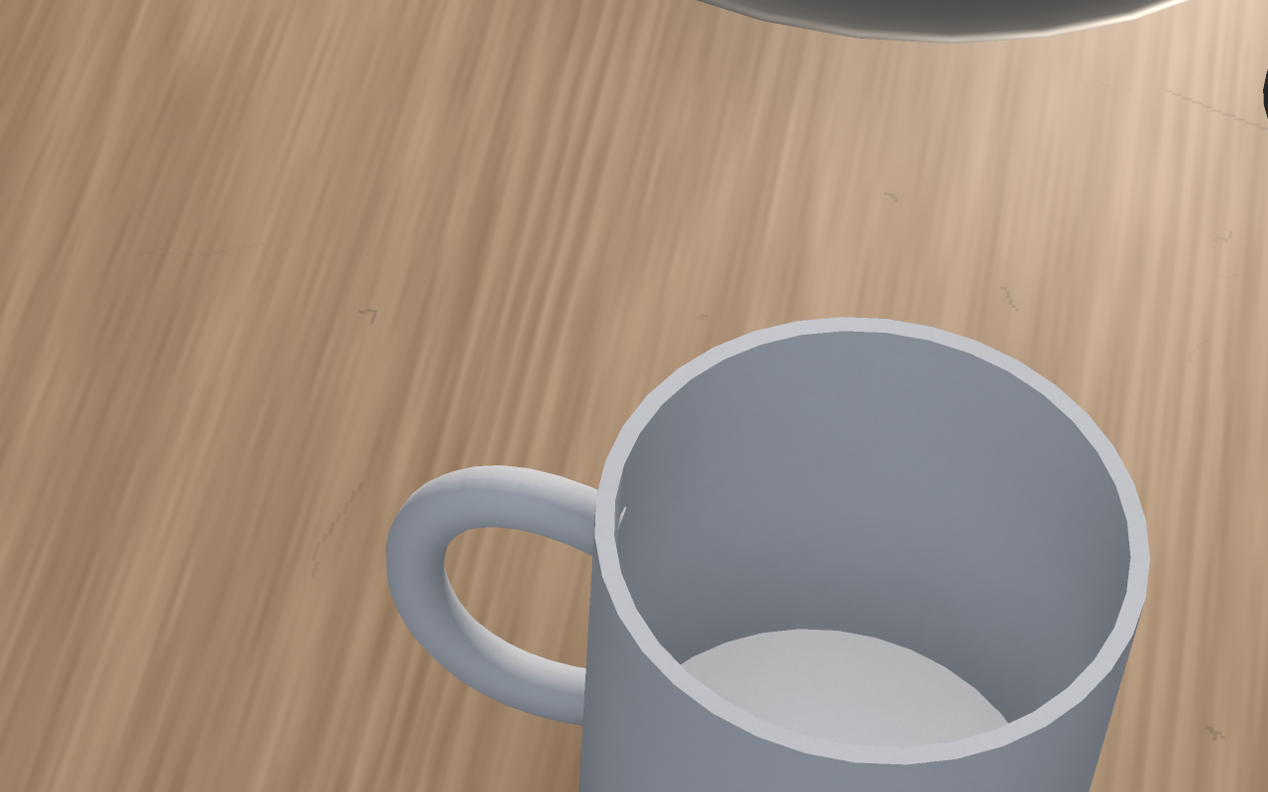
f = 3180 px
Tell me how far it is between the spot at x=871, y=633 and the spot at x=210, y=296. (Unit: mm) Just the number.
151

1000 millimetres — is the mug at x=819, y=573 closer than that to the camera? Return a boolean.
True

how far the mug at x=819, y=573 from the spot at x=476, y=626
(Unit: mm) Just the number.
65

